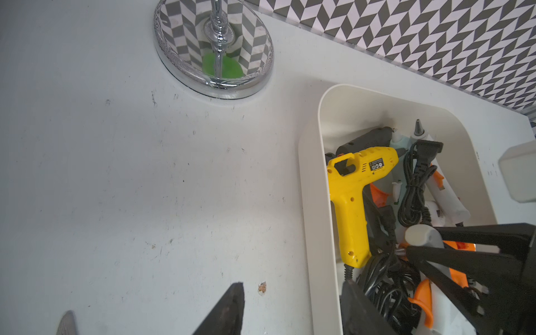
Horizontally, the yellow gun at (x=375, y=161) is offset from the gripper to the right.
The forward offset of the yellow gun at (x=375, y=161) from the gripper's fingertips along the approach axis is 140 mm.
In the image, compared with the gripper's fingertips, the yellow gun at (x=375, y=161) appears higher.
